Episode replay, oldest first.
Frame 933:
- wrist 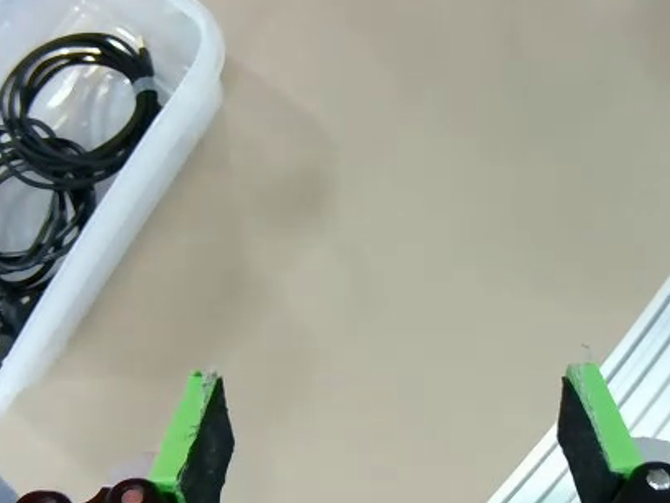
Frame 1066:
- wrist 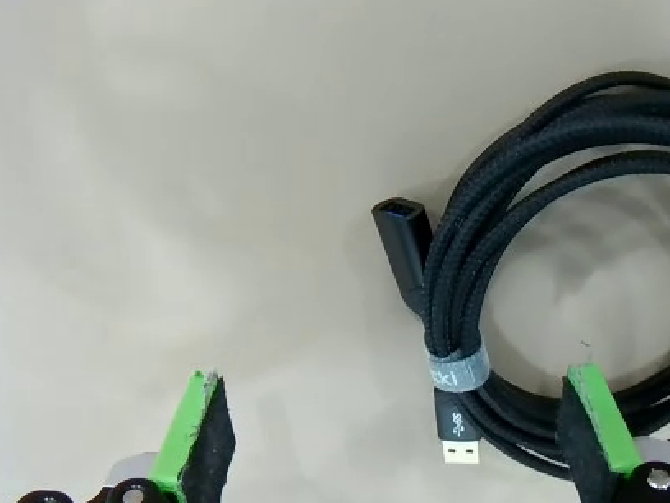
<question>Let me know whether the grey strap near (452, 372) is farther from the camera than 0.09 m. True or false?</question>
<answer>true</answer>
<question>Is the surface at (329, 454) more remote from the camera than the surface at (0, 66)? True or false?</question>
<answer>true</answer>
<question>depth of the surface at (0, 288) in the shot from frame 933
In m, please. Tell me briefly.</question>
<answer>Roughly 0.402 m.</answer>
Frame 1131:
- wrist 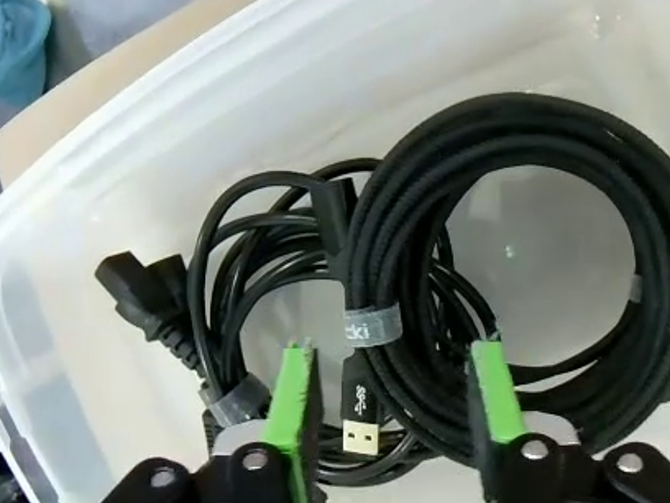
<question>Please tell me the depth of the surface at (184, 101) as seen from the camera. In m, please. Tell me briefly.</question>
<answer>Close to 0.182 m.</answer>
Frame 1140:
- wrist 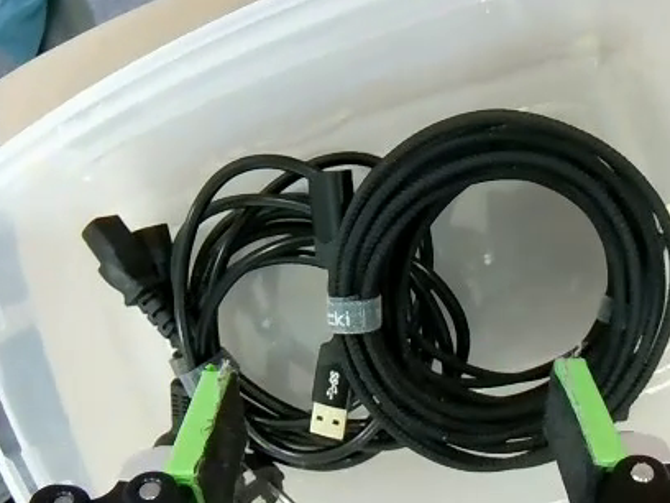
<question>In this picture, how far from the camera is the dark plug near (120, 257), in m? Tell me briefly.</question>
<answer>Depth: 0.265 m.</answer>
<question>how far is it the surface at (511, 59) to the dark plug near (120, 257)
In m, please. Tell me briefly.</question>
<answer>Around 0.195 m.</answer>
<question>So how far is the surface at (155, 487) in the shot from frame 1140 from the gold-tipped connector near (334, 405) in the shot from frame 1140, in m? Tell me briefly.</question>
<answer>Roughly 0.141 m.</answer>
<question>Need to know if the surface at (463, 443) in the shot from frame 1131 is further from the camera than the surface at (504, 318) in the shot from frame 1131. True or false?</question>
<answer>false</answer>
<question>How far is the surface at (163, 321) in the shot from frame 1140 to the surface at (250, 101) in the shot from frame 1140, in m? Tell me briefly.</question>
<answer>Roughly 0.109 m in a straight line.</answer>
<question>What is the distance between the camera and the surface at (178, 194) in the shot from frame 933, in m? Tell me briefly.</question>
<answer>0.455 m from the camera.</answer>
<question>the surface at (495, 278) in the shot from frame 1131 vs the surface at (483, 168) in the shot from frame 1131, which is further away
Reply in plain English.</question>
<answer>The surface at (495, 278) in the shot from frame 1131, I'd say.</answer>
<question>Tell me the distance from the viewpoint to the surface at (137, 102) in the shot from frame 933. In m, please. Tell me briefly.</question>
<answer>Estimated at 0.418 m.</answer>
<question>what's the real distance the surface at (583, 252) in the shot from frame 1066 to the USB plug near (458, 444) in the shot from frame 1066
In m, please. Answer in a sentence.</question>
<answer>It comes to 0.075 m.</answer>
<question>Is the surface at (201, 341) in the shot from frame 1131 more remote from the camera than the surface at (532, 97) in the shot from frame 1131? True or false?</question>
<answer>true</answer>
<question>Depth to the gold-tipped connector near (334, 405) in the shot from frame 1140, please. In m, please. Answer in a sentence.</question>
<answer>I'd estimate 0.236 m.</answer>
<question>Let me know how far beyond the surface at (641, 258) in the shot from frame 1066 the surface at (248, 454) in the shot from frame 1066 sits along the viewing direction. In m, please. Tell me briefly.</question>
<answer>Approximately 0.034 m.</answer>
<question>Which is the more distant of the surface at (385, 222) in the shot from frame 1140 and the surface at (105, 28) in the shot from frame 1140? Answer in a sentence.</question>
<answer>It's the surface at (105, 28) in the shot from frame 1140.</answer>
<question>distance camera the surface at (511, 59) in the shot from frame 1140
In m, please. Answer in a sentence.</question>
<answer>The surface at (511, 59) in the shot from frame 1140 sits about 0.235 m away.</answer>
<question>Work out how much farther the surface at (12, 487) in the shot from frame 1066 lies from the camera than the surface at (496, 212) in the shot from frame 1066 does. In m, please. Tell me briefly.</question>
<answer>Roughly 0.077 m.</answer>
